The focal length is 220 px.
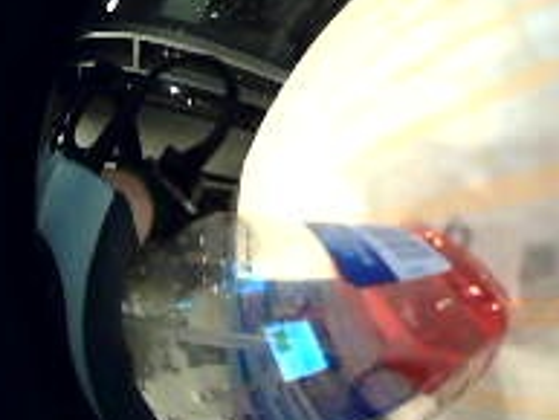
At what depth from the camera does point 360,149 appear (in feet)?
0.666

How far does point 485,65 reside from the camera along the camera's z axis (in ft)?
0.261

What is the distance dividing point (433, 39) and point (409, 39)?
3.1cm

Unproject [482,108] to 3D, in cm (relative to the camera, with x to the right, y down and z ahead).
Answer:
(11.9, -6.5, 8.6)

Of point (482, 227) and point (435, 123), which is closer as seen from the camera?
point (482, 227)

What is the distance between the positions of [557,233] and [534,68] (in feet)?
0.338

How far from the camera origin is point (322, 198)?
0.268 m

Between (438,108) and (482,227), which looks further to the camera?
(438,108)

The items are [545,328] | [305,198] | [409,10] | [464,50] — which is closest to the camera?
[545,328]

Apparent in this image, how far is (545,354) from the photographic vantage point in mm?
41

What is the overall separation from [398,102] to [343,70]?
131 mm

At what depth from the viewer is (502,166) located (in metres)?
0.075

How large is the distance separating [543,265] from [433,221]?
0.077m

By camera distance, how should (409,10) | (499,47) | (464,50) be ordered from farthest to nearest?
(409,10) > (464,50) > (499,47)

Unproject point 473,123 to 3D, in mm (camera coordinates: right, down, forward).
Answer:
(115, -56, 92)

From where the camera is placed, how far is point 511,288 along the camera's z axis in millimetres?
68

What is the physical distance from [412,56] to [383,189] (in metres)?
0.129

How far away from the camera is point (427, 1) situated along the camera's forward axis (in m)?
0.122

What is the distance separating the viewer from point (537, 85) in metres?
0.049

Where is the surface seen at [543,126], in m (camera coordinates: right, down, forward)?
(0.130, -0.045, 0.050)

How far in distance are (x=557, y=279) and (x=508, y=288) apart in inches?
1.13

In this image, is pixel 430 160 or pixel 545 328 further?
pixel 430 160

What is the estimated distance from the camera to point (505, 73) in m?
0.067
